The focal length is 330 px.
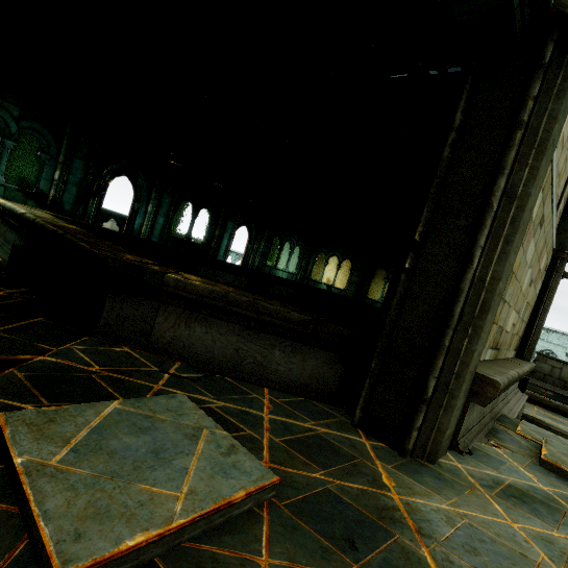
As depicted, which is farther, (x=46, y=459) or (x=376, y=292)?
(x=376, y=292)

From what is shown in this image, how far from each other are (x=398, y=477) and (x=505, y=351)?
19.0 feet

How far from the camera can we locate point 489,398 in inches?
135

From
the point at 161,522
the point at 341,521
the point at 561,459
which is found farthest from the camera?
the point at 561,459

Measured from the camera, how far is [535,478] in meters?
3.18

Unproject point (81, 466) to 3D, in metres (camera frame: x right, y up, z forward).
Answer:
(-0.92, -0.84, 1.56)

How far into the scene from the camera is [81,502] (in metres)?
1.37

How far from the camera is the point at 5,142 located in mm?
10431

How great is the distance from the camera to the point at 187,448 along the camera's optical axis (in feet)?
6.26

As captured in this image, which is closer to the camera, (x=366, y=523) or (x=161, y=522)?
(x=161, y=522)

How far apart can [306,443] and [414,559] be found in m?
1.04

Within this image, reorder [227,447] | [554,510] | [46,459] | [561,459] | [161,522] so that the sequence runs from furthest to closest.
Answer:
[561,459] > [554,510] > [227,447] > [46,459] > [161,522]

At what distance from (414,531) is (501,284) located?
2.12 metres

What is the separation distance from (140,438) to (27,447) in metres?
0.49

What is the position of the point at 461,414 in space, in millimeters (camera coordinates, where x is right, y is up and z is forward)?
(1830, -1345, 3294)

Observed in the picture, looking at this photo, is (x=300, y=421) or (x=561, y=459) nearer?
(x=300, y=421)

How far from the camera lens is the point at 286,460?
227 centimetres

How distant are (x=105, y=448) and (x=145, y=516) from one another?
490 mm

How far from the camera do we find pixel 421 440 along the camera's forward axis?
287 cm

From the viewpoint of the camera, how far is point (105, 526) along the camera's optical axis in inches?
50.8

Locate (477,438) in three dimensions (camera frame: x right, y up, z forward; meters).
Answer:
(2.34, -1.86, 3.84)

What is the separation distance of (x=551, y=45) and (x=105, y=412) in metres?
4.25

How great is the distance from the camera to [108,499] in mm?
1419
